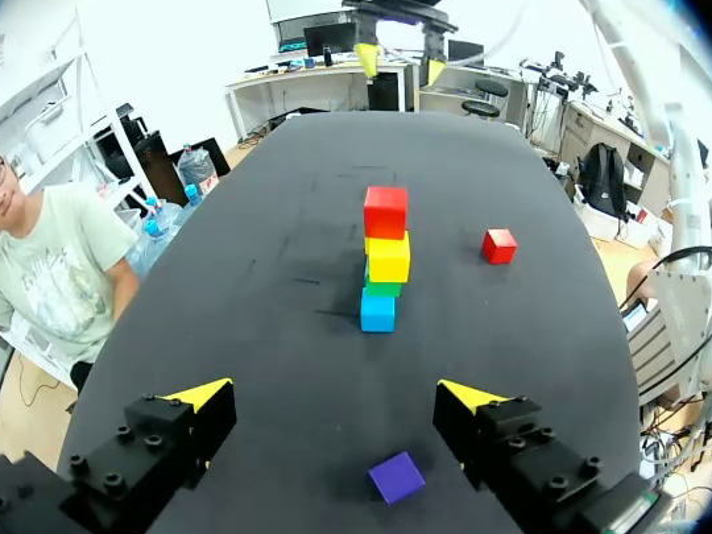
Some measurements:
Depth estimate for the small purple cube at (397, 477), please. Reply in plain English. The camera is separated from the small purple cube at (397, 477) by 154 mm.
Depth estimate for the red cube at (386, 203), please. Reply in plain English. The camera is separated from the red cube at (386, 203) by 193 mm.
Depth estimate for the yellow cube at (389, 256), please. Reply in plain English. The camera is separated from the yellow cube at (389, 256) by 202 mm.
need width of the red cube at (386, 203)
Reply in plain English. The width across the red cube at (386, 203) works out to 31 mm.
